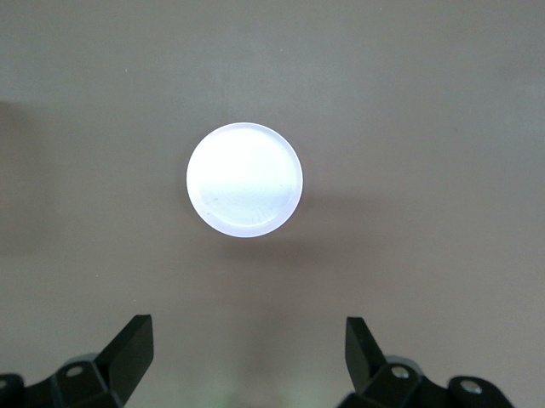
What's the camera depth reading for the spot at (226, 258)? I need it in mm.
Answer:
571 millimetres
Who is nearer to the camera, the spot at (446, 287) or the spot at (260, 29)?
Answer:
the spot at (260, 29)
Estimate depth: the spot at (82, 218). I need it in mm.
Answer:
552 millimetres
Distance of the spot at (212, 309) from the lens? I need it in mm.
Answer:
590 millimetres
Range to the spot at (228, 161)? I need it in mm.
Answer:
535 millimetres
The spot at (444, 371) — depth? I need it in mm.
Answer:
622 millimetres
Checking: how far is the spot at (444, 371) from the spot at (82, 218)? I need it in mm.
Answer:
717 millimetres
